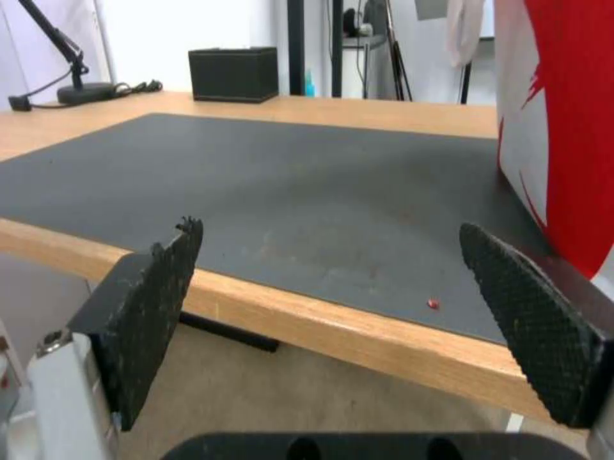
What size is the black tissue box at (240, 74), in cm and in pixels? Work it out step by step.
Real size ≈ 22.6 cm
Edges: (191, 76), (277, 74)
Size in the image = √((277 - 191)² + (76 - 74)²) = 86 px
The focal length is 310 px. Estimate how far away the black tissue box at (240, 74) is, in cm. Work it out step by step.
Distance = focal length × real size / size in the image = 310 × 22.6 / 86 = 81.5 cm
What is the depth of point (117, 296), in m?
0.08
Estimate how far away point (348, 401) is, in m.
1.09
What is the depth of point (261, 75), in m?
0.79
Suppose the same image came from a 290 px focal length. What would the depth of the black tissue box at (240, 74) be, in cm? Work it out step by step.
Distance = focal length × real size / size in the image = 290 × 22.6 / 86 = 76.2 cm
